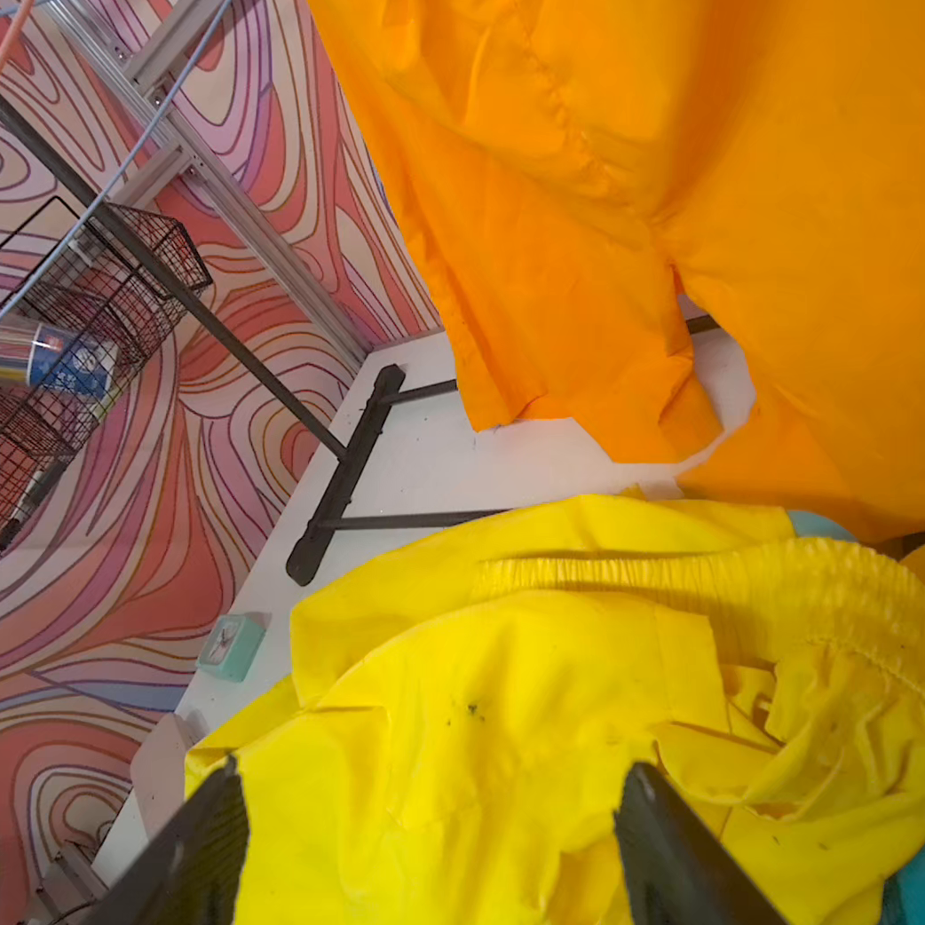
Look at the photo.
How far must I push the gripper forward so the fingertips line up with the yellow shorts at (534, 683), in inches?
In the pointing direction, the distance still to close between the jaws and the yellow shorts at (534, 683) is 5.0 inches.

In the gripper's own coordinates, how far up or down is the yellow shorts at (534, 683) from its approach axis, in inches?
For the arm to point straight at the yellow shorts at (534, 683), its up/down shift in the gripper's own frame is 4.3 inches down.

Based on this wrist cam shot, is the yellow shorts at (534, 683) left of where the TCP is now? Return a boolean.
False

